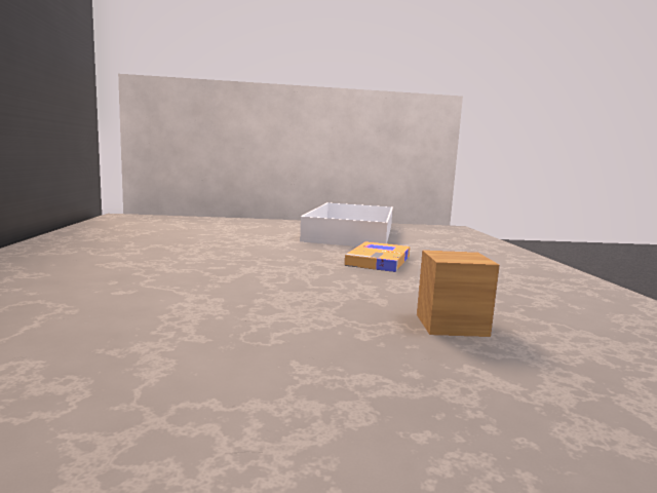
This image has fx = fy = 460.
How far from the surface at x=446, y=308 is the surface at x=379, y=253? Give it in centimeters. ~24.6 cm.
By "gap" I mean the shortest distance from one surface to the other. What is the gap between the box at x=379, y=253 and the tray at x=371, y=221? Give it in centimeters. ~3.7 cm.
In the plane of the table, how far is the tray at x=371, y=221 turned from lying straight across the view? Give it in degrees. ~80°.
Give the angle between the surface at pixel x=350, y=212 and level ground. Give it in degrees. ~90°.
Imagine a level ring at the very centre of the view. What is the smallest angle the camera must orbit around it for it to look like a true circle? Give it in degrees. ~79°.
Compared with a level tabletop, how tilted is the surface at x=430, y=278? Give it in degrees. ~89°.
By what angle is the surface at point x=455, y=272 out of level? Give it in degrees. ~90°.
